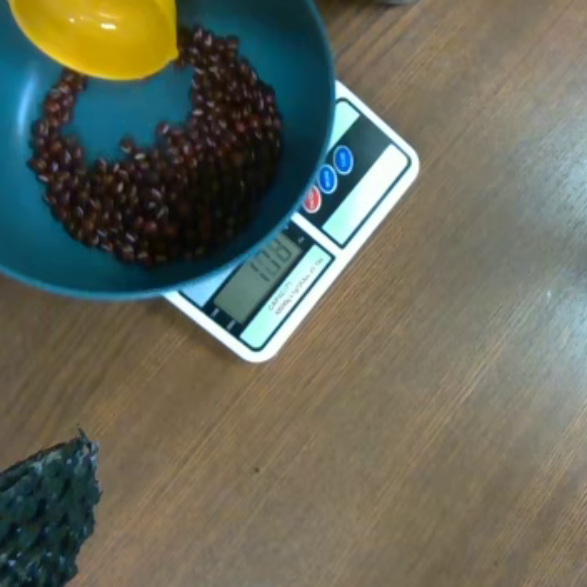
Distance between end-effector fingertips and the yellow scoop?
Measured from the fingertips, the yellow scoop is 26.7 cm away.
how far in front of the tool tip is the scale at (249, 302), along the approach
The gripper's remaining advance to be level with the scale is 18.5 cm.
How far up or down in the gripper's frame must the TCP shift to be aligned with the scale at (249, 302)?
The up/down offset of the scale at (249, 302) from the tool axis, in the gripper's own frame, is 6.2 cm down.
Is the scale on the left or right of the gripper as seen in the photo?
To center on the scale, the arm must translate left.
